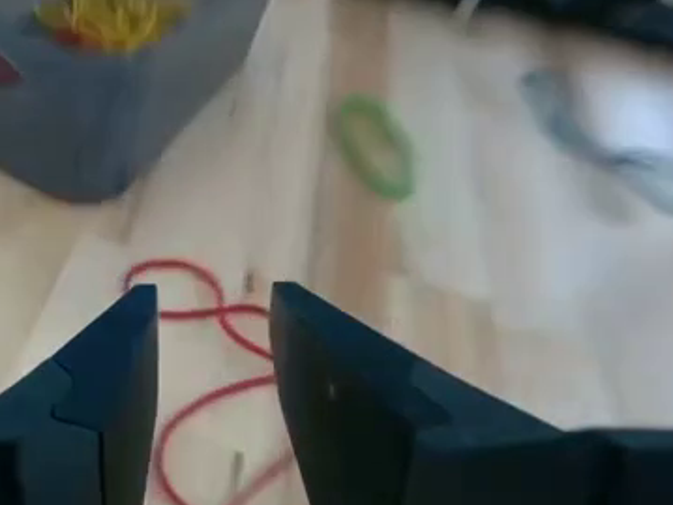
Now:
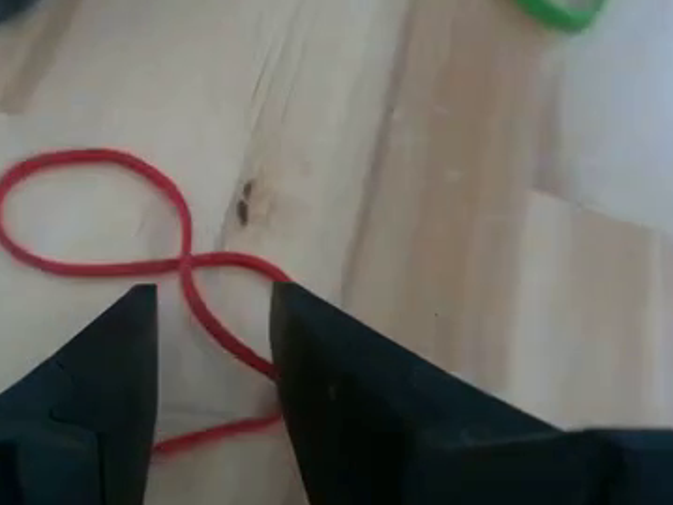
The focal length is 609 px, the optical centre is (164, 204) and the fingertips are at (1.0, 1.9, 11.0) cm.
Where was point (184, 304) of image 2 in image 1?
[222, 334]
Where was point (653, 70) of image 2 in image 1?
[444, 216]
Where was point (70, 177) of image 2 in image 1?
[156, 275]
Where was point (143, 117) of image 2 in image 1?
[190, 243]
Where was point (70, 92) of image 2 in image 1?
[151, 233]
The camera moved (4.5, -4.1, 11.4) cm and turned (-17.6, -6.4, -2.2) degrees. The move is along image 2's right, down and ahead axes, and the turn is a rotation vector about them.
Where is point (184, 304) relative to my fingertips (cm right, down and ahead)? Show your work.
Match in image 1: (222, 334)
Lens distortion: small
With the camera's turn undone = (222, 334) rotated by (17.6, 6.4, 2.2) degrees = (289, 149)
Parallax in y = 149 - 304 = -155 px
Pixels from centre = 149 - 204 = -55 px
Depth = (focal length * move down - pixels from centre * move ahead) / parallax = (609 * (-4.1) - (-55) * 11.4) / (-155) = (-2496.9 - (-627)) / (-155) = -1869.9 / (-155) = 12.1 cm
Right of the camera = (x - centre x) * depth / focal length = (184 - 164) * 12.1 / 609 = 0.4 cm
Down from the camera = (y - centre y) * depth / focal length = (304 - 204) * 12.1 / 609 = 2.0 cm
From the fingertips = (right, down, depth) - fingertips = (0.4, 2.0, 12.1) - (1.0, 1.9, 11.0) = (-0.6, 0.1, 1.1) cm
Would the fingertips close on that exact spot? maybe
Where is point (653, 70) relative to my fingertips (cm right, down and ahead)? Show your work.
Match in image 1: (444, 216)
Lens distortion: small
With the camera's turn undone = (444, 216) rotated by (17.6, 6.4, 2.2) degrees = (549, 32)
Parallax in x = 549 - 653 = -104 px
Pixels from centre = 549 - 164 = 385 px
Depth = (focal length * move right - pixels from centre * move ahead) / parallax = (609 * 4.5 - 385 * 11.4) / (-104) = (2740.5 - 4389) / (-104) = -1648.5 / (-104) = 15.9 cm
Right of the camera: about 12.9 cm
Down from the camera: about -3.6 cm
From the fingertips = (right, down, depth) - fingertips = (12.9, -3.6, 15.9) - (1.0, 1.9, 11.0) = (11.9, -5.5, 4.9) cm
Would the fingertips close on that exact spot? no
